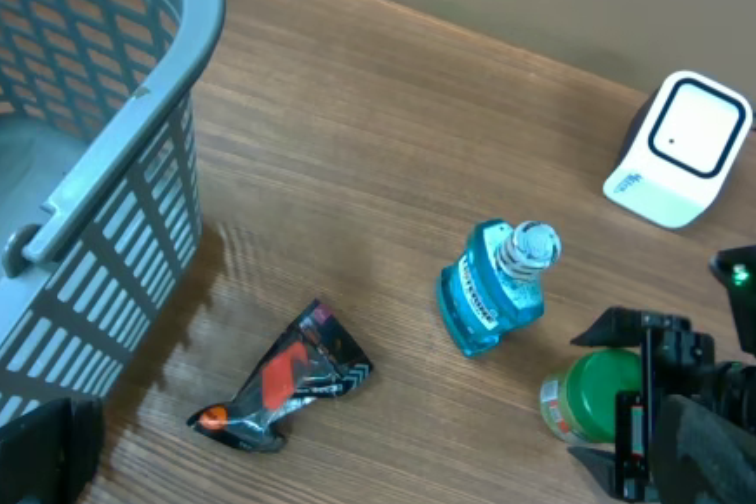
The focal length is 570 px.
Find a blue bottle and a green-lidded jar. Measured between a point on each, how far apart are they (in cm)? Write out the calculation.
Blue bottle: pixel (492, 294), depth ≈ 38.7 cm
Green-lidded jar: pixel (581, 390), depth ≈ 40.8 cm
Gap across the image ≈ 10.0 cm
Depth gap = 40.8 - 38.7 = 2.1 cm
Straight-line distance = √(gap across the image² + depth gap²) = √(10.0² + 2.1²) = 10.2 cm
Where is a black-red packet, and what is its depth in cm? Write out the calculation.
Pixel: (313, 365)
Edges: (230, 443), (346, 334)
Apparent span = √((346 - 230)² + (443 - 334)²) = 159 px
True span ≈ 12.3 cm
Depth = focal length × true span / apparent span = 570 × 12.3 / 159 = 44.1 cm
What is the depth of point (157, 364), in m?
0.459
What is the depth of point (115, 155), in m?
0.221
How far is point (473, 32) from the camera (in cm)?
64.5
